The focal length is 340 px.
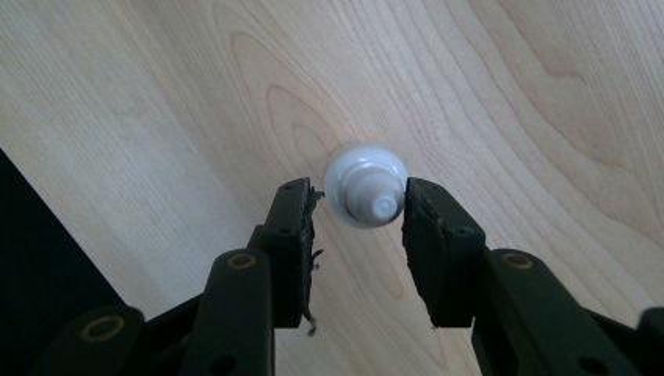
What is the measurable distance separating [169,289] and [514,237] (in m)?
0.18

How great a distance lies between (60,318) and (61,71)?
0.419 ft

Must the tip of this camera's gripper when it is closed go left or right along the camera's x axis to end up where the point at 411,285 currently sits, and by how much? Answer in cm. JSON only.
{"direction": "right", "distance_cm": 3.3}

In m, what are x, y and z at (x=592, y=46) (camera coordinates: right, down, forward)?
(0.123, -0.067, 0.159)

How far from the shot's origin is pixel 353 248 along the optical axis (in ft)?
0.57

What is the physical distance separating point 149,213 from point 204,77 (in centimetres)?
7.3

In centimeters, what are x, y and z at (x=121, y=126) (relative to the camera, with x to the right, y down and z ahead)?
(-10.1, -2.9, 16.2)

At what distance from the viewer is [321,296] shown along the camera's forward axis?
0.582 feet

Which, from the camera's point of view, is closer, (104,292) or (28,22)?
(28,22)

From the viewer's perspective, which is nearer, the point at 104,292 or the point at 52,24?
the point at 52,24

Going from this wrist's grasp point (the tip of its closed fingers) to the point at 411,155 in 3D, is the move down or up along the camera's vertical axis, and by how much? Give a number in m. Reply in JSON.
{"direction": "up", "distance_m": 0.022}

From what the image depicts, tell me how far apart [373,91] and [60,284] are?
0.622 feet

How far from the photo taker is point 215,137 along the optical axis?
0.16 m

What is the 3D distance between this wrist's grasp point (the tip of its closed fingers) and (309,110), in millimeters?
69

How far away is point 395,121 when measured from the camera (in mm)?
164

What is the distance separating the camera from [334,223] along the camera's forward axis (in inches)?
6.74

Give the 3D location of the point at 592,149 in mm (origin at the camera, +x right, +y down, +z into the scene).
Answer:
(129, -19, 167)

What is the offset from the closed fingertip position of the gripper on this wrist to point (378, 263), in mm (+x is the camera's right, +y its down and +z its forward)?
(15, 33, 63)

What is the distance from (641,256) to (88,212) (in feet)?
0.93

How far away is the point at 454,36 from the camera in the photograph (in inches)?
6.21

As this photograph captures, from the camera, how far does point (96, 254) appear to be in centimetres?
17.2

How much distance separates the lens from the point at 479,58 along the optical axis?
16.0cm

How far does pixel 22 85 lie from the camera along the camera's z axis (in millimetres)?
159

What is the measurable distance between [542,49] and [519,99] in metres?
0.03
